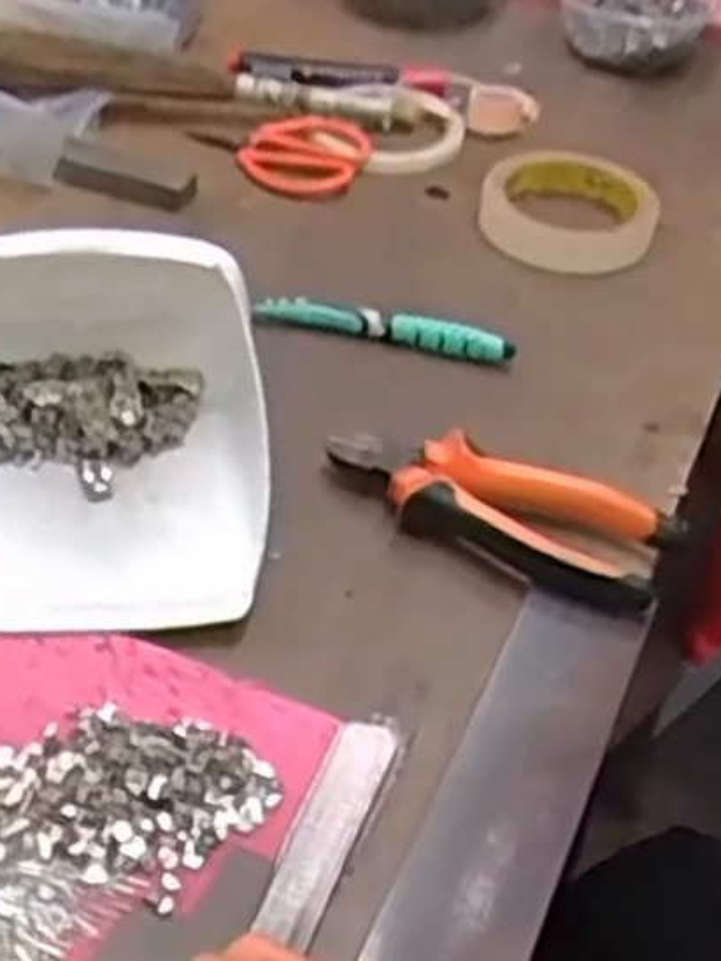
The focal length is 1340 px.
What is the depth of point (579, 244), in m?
0.758
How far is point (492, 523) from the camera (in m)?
0.559
